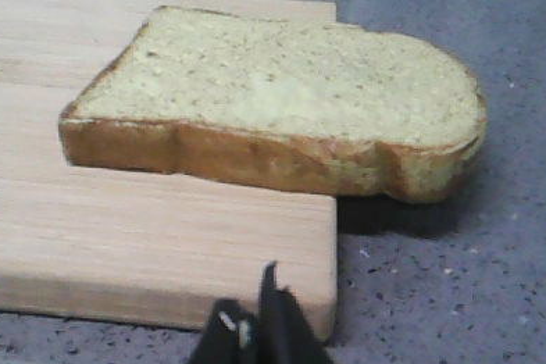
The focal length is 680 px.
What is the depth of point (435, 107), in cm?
24.5
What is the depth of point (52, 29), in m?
0.336
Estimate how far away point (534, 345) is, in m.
0.197
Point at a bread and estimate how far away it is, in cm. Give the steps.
Position in the image: (279, 104)
Opposite edges: (90, 85), (485, 123)
Size in pixels = sqrt((485 - 90)**2 + (123 - 85)**2) = 397 px
True size ~ 14.0 cm
Depth = focal length * true size / size in pixels = 680 * 14.0 / 397 = 24.0 cm
